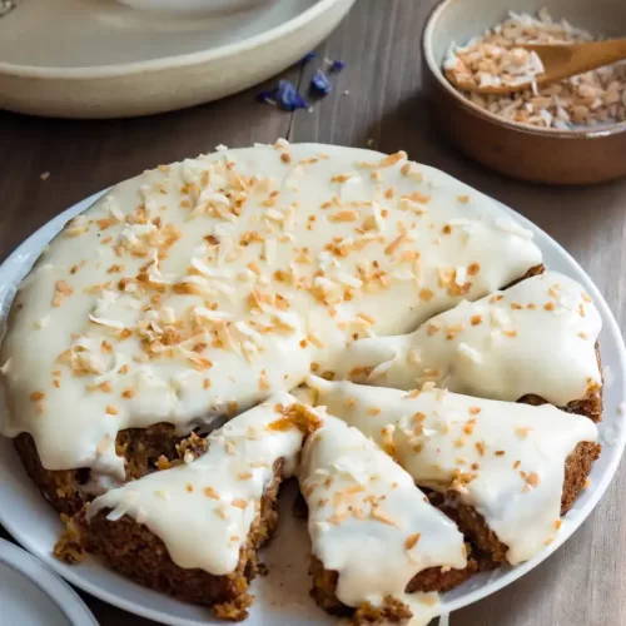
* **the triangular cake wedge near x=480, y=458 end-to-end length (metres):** 0.105
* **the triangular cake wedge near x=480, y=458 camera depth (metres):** 0.499
